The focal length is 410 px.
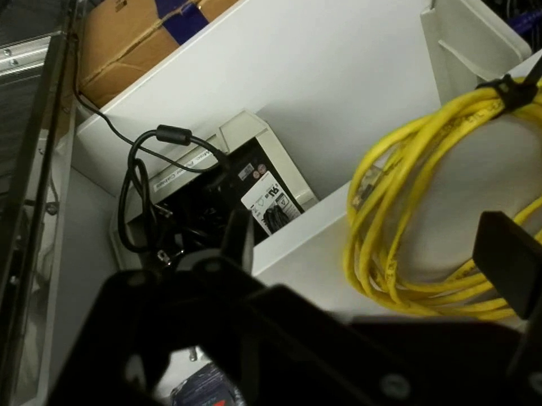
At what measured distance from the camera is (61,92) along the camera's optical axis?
0.490 meters

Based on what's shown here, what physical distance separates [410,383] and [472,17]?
40.9 centimetres

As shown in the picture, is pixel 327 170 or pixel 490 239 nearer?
pixel 490 239

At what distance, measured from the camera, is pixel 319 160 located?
58.9 cm

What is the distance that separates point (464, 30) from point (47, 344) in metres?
0.445

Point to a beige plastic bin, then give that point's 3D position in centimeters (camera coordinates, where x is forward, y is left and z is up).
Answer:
[245, 131], at (45.2, 2.7, 7.8)

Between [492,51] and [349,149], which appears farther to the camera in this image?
[349,149]

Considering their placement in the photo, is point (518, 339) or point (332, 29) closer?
point (518, 339)

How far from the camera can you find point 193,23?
53.6 cm

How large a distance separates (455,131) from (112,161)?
442 mm

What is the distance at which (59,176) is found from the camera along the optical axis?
38.1cm

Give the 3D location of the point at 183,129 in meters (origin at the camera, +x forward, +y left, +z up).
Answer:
(0.434, 0.090, 0.076)

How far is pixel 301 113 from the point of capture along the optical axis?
0.538 m

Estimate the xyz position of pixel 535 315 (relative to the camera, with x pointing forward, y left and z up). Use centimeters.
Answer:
(8.6, -5.6, -2.4)

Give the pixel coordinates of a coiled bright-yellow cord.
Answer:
(407,160)

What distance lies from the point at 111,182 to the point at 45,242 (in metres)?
0.219

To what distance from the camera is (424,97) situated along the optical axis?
0.563 metres

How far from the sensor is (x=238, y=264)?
124 mm

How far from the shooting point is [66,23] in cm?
63.5
